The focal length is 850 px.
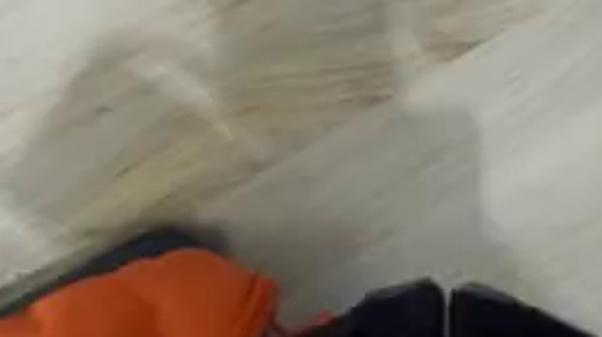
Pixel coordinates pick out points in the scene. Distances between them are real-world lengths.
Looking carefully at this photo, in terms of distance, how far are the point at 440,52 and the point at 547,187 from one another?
71 mm

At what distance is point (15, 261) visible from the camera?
322mm

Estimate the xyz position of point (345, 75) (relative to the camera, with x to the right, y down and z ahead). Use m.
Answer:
(0.017, -0.035, 0.326)

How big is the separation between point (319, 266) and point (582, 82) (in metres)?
0.129

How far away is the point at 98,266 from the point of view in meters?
0.325

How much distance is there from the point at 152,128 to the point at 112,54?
0.029 meters

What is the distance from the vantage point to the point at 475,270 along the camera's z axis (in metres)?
0.341

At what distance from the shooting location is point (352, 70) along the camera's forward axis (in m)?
0.326

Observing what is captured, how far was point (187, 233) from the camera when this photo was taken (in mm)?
327

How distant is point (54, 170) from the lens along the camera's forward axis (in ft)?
1.049

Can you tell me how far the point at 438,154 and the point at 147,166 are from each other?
109mm

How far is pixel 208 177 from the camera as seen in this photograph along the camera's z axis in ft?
1.068

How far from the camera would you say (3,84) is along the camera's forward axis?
31.5 centimetres

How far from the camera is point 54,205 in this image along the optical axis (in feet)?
1.054

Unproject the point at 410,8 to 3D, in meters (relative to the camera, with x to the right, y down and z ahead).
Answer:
(0.042, -0.060, 0.326)

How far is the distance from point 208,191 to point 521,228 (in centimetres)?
12.6

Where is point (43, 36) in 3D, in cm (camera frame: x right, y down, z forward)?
(-8.6, -4.4, 31.5)

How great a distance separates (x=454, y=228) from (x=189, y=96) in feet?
0.372
